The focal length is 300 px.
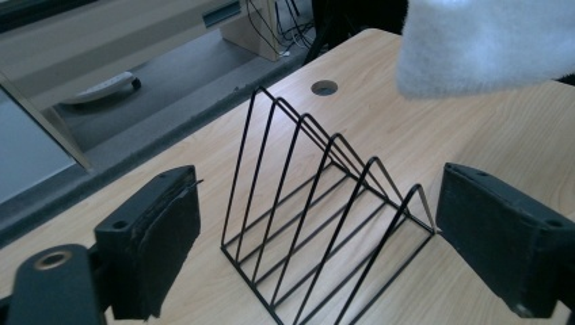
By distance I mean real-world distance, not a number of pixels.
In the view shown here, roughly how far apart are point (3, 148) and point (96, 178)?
319 mm

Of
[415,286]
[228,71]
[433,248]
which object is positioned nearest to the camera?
[415,286]

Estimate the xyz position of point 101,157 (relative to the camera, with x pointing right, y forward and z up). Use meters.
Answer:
(-0.876, 1.372, 0.024)

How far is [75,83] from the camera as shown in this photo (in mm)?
1149

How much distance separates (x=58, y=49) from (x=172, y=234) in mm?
1336

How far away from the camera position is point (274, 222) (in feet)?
1.203

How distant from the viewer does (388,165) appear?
405 millimetres

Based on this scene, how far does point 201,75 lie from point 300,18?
2.669 feet

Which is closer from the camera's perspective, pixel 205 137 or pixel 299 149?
pixel 299 149

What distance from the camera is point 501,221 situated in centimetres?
6.5

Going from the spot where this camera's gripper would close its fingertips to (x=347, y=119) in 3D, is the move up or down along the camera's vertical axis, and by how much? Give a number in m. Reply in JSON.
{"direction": "up", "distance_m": 0.077}

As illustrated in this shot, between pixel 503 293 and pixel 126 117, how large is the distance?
1771mm

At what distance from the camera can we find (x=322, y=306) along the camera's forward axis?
0.295 metres

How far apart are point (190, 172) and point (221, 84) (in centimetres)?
167.1

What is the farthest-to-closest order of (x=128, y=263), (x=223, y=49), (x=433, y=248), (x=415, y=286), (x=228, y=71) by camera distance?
(x=223, y=49), (x=228, y=71), (x=433, y=248), (x=415, y=286), (x=128, y=263)

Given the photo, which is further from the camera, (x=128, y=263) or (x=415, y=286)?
(x=415, y=286)

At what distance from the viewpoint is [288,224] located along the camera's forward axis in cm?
36.1

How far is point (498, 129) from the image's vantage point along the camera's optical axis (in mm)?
429

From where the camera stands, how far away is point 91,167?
1.335 m

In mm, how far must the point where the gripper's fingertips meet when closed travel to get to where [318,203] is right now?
269

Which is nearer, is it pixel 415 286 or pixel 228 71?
pixel 415 286

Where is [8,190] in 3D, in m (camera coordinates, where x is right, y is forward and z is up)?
(-1.099, 1.151, -0.108)

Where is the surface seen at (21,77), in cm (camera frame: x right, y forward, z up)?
(-93.8, 102.8, 29.9)

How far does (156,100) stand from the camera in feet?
5.358

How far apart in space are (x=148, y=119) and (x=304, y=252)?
56.63 inches

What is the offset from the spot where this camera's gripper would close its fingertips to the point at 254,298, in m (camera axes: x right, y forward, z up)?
(-0.045, 0.196, -0.136)

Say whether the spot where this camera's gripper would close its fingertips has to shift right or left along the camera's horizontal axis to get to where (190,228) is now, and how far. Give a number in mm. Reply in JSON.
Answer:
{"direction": "left", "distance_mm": 39}
